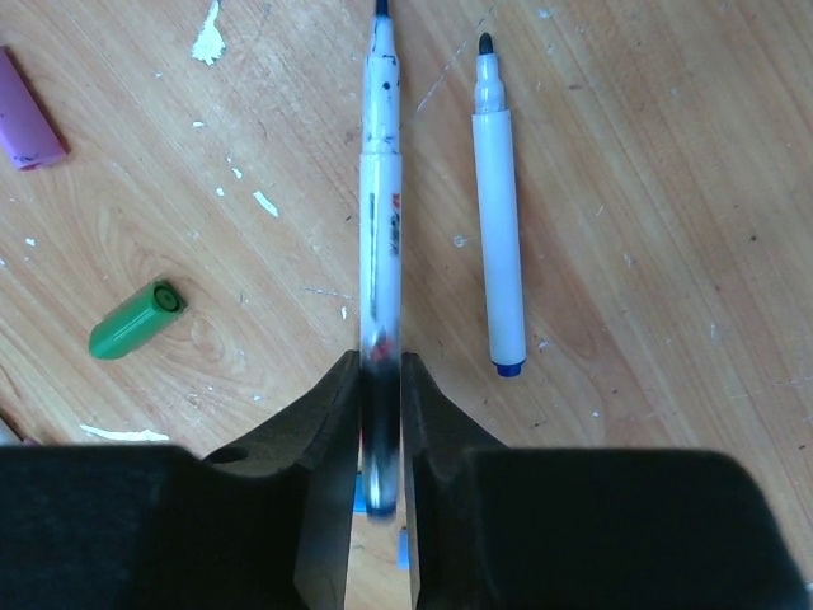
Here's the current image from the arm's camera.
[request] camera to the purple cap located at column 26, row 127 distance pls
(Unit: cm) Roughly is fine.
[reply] The purple cap located at column 26, row 127 sits about 13cm away.
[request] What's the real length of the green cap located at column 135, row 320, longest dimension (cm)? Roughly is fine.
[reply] I'd put the green cap located at column 135, row 320 at 3cm.
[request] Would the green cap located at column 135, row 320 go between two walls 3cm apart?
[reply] Yes
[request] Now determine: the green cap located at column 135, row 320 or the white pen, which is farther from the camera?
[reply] I'd go with the green cap.
